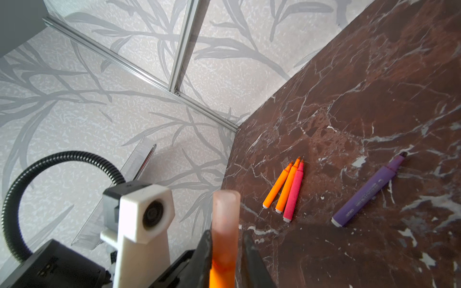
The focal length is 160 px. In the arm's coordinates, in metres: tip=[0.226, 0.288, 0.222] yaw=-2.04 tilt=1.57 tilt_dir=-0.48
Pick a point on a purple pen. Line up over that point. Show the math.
Purple pen: at (369, 189)
Spot straight below the gripper: below the image
Error right in the image ~ 0.046 m
Error up in the image ~ 0.102 m
Image right, in the arm's axes = (cos(yaw), sin(yaw)) = (cos(-2.04), sin(-2.04)) = (-0.452, -0.892)
Image up, in the arm's axes = (-sin(yaw), cos(yaw)) = (0.892, -0.452)
Move = error right * image right + error up * image up = 0.046 * (-0.452, -0.892) + 0.102 * (0.892, -0.452) = (0.070, -0.087) m
Target = tip + move = (0.226, 0.288) + (0.070, -0.087) = (0.296, 0.201) m
Length of the move = sqrt(0.070**2 + (-0.087)**2) = 0.112 m
Lined up before the move (within 0.02 m)? 0.112 >= 0.02, so no
